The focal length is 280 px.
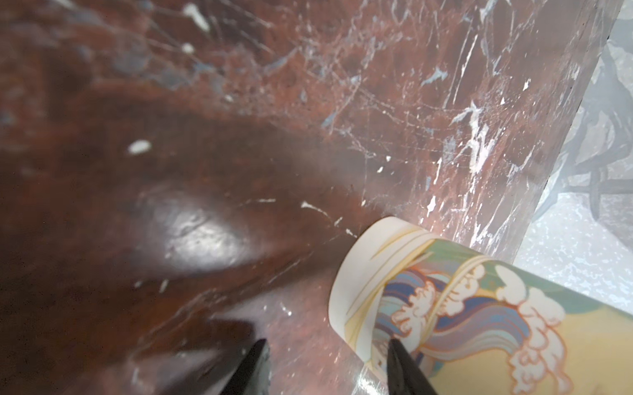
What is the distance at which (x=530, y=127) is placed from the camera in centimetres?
27.6

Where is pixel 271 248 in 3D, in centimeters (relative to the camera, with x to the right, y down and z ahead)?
(-1.4, 1.5, 8.8)

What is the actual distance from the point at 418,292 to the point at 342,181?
0.150 feet

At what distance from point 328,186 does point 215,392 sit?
0.072m

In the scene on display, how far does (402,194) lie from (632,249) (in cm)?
65.7

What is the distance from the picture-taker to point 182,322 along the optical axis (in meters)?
0.076

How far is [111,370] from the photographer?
6.7 centimetres

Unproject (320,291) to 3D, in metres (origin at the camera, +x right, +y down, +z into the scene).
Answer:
(0.002, 0.036, 0.115)

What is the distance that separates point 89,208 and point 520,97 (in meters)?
0.275

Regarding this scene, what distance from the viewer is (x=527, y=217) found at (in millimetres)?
480

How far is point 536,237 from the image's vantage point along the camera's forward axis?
1.969 feet

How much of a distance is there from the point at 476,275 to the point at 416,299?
0.88 inches

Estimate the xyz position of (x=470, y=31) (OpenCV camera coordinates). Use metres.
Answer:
(0.072, -0.073, 0.128)

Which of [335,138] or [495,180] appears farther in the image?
[495,180]

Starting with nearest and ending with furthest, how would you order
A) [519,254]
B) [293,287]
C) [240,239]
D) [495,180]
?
1. [240,239]
2. [293,287]
3. [495,180]
4. [519,254]

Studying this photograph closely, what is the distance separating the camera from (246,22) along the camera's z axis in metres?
0.061

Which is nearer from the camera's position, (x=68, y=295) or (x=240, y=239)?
(x=68, y=295)

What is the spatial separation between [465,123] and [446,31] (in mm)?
60

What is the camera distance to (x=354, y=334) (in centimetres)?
11.1

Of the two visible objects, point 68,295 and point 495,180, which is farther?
point 495,180

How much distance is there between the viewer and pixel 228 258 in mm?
78

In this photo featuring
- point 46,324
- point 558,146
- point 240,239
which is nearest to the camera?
point 46,324

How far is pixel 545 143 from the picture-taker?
371 mm
